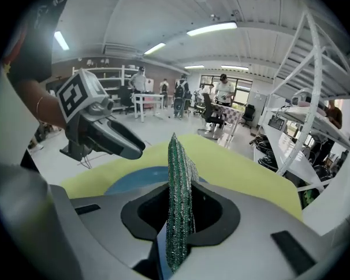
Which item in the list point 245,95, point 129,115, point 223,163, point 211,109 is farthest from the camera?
point 245,95

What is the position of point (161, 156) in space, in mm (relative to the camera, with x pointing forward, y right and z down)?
(309, -49, 58)

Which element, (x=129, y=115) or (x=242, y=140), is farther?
(x=129, y=115)

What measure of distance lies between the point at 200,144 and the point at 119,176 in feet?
1.11

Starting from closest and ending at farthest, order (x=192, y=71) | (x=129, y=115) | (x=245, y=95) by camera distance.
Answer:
(x=129, y=115), (x=245, y=95), (x=192, y=71)

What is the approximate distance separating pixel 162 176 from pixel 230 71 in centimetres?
626.5

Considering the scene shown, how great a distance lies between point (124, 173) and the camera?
0.22 metres

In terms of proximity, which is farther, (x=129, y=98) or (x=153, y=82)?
(x=153, y=82)

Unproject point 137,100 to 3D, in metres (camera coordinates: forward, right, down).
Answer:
(2.408, -1.134, -1.178)

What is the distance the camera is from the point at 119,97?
10.176 feet

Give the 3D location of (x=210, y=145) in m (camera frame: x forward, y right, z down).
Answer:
(0.397, 0.167, 0.025)

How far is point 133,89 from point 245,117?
5054 millimetres

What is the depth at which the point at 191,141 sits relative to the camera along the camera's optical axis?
41.4cm

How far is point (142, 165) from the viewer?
26.0cm

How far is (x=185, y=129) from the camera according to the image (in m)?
2.43

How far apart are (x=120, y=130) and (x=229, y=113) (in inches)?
84.28

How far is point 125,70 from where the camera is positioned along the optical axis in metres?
2.86

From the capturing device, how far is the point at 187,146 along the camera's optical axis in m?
0.38

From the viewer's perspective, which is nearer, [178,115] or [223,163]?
[223,163]

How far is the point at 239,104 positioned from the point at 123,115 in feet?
19.67

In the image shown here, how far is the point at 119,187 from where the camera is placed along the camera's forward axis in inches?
6.21

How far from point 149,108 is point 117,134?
4.24 metres

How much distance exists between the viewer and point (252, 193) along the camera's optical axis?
0.582 ft
